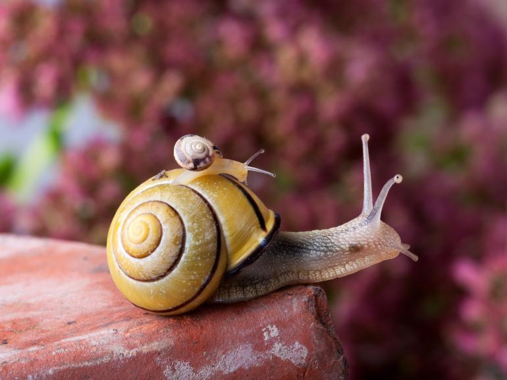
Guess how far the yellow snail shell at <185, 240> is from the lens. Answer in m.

Roughly 0.121 metres from the viewpoint.

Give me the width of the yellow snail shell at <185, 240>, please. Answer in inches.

That'd be about 0.9 inches.

